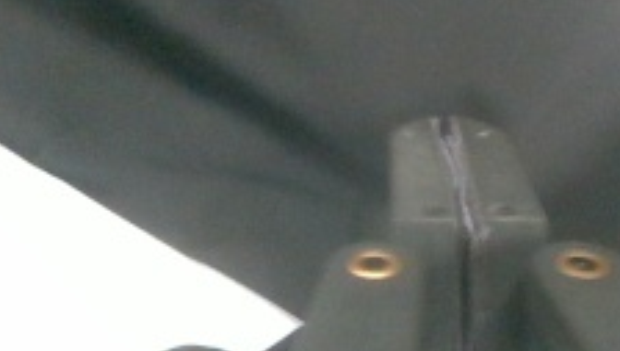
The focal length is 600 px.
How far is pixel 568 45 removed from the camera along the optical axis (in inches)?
6.36

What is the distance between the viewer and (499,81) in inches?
6.24

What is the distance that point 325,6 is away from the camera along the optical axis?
16.1cm

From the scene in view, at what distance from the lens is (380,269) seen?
0.074 metres

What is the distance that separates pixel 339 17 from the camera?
0.161m

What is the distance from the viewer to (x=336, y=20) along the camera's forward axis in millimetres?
161

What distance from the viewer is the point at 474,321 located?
79 millimetres

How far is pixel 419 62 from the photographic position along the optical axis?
159mm

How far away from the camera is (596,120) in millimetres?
156
